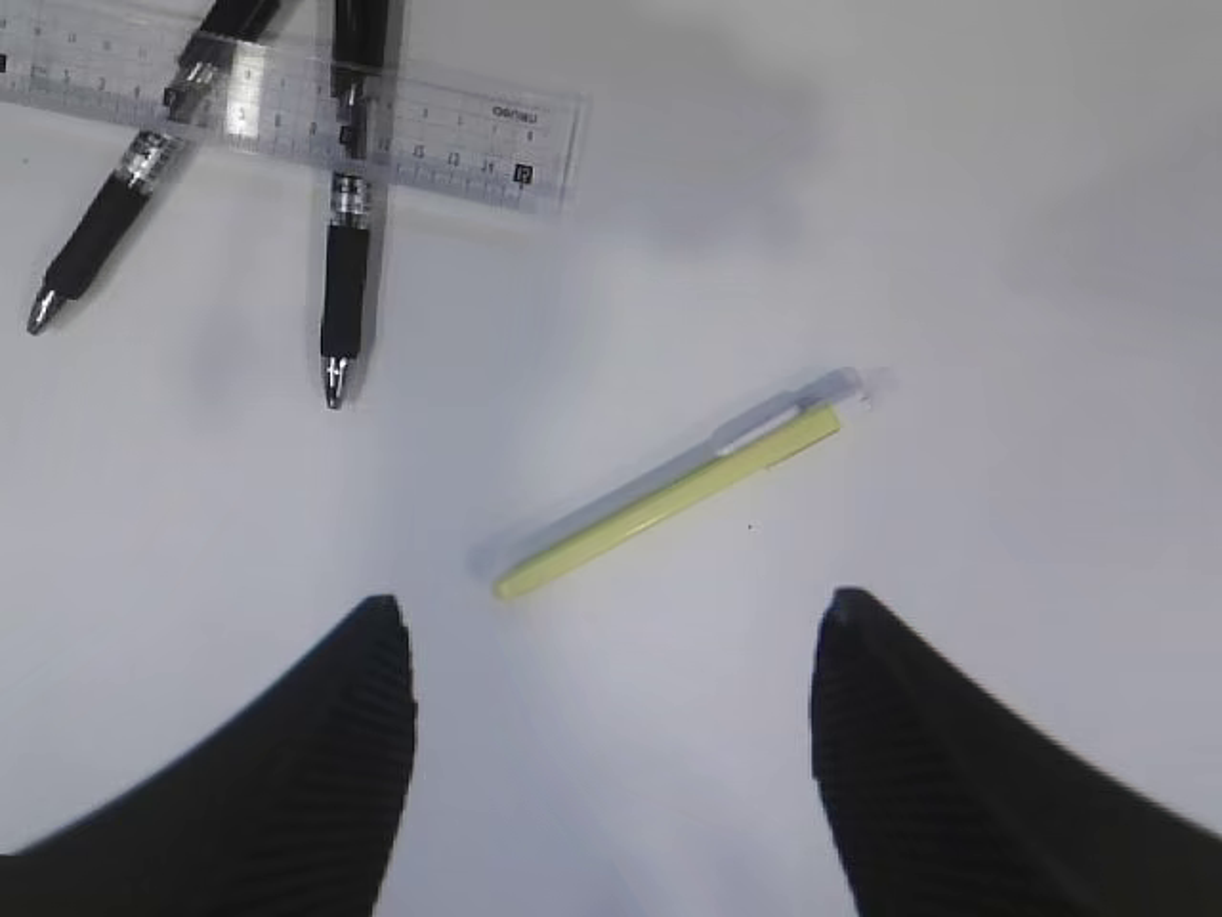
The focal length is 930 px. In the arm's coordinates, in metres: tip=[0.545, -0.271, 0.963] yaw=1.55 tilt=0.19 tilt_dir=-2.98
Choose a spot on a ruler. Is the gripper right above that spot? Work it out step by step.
Ruler: at (472, 138)
Going straight down, the gripper lands at: (614, 376)
Offset right in the image ≈ -0.040 m
Offset up in the image ≈ 0.069 m
Image right, in the arm's axes = (cos(yaw), sin(yaw)) = (cos(1.55), sin(1.55)) = (0.021, 1.000)
Image up, in the arm's axes = (-sin(yaw), cos(yaw)) = (-1.000, 0.021)
Move = offset right × image right + offset up × image up = -0.040 × (0.021, 1.000) + 0.069 × (-1.000, 0.021) = (-0.070, -0.039) m
New position = tip + move = (0.545, -0.271) + (-0.070, -0.039) = (0.475, -0.310) m
Distance to move = √((-0.070)² + (-0.039)²) = 0.080 m
Lined up (within 0.02 m)? 0.080 ≥ 0.02, so no
